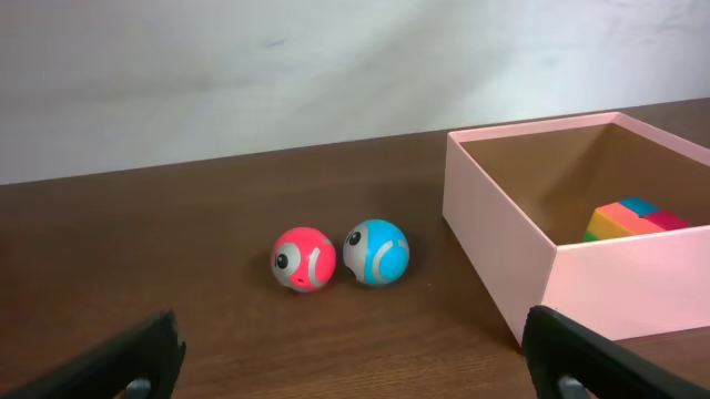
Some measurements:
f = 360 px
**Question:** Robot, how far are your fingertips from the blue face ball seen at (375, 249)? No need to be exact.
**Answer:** About 8 in.

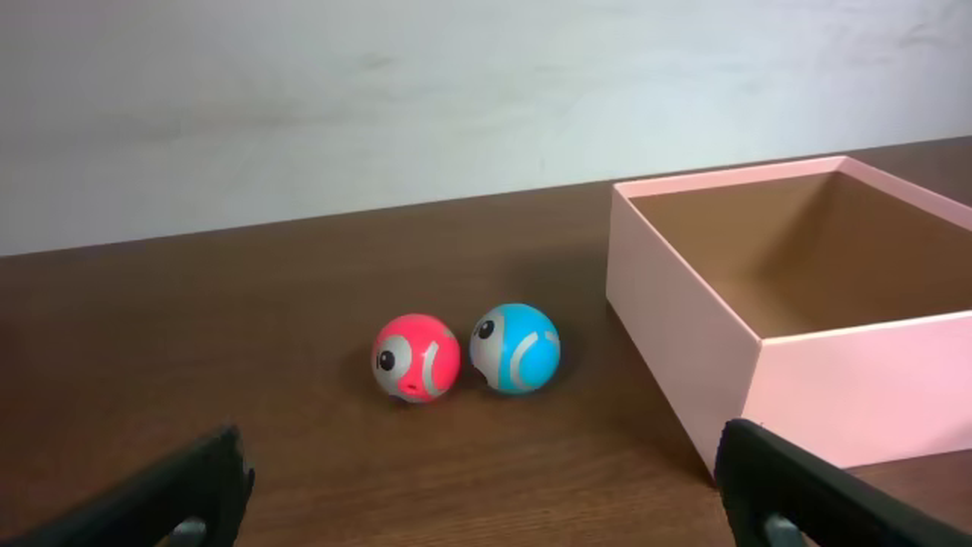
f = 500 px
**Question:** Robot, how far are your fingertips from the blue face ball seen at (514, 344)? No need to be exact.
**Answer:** About 8 in.

